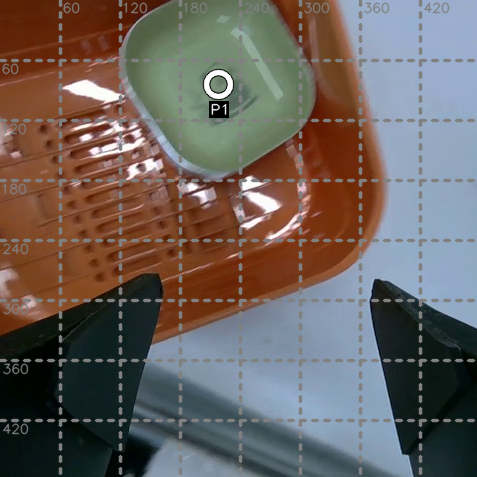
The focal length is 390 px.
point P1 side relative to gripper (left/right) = left
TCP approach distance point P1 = 25.6 centimeters
